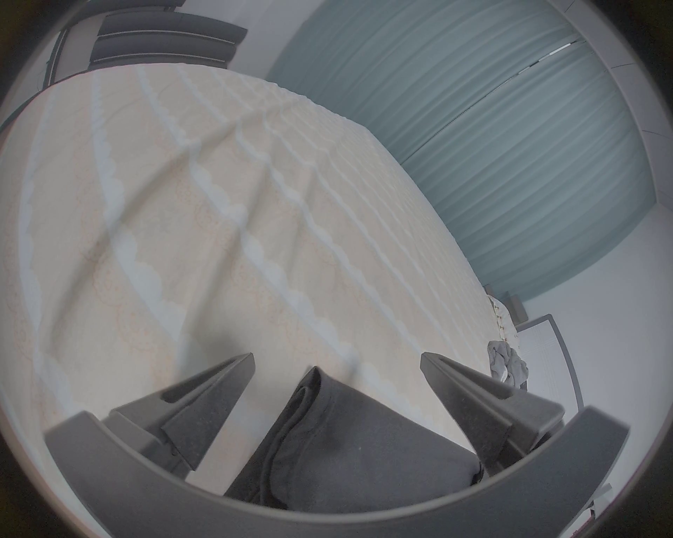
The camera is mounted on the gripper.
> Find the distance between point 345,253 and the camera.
19.7 cm
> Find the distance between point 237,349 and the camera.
9.1 cm
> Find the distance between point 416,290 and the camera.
27.5 cm
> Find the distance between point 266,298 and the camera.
11.8 cm
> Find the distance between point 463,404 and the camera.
5.2 cm
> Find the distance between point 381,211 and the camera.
32.6 cm
